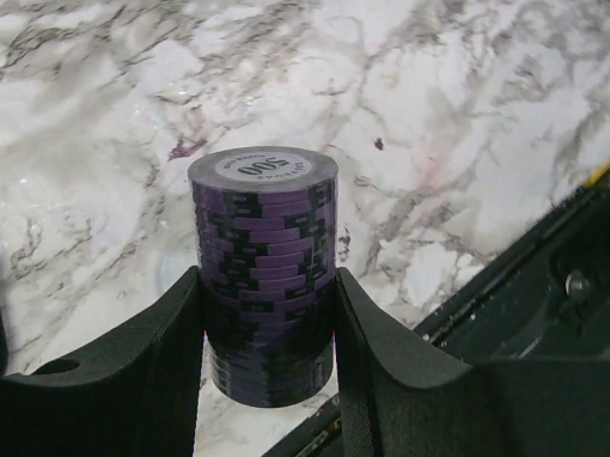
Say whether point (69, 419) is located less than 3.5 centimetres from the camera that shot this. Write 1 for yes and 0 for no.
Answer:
0
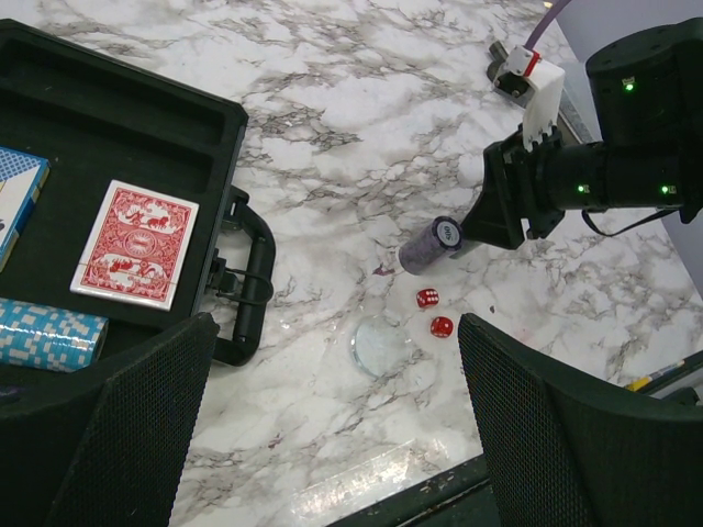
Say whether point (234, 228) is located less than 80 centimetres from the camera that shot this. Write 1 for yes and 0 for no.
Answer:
1
